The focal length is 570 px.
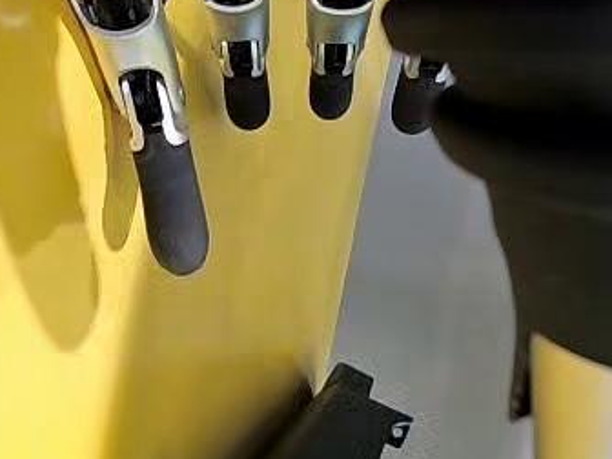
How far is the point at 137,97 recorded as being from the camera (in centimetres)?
12.6

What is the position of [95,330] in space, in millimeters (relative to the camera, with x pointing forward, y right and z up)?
(157, -59, -28)

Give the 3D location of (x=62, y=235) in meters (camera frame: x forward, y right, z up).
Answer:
(0.137, -0.060, -0.002)

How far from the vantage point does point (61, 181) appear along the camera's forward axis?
0.134 meters

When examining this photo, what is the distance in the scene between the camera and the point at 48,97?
0.125 meters

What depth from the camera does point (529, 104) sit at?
0.060 meters

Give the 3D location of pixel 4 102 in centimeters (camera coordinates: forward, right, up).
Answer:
(11.6, -6.2, 2.6)

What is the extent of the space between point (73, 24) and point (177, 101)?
2.8 cm

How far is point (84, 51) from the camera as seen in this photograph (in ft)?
0.433

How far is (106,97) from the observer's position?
143 mm

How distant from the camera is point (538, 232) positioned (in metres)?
0.064

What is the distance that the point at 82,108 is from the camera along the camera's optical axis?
0.447 feet

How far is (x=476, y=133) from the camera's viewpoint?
0.064 m

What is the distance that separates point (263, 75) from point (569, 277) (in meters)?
0.136

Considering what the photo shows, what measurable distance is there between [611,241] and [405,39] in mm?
32
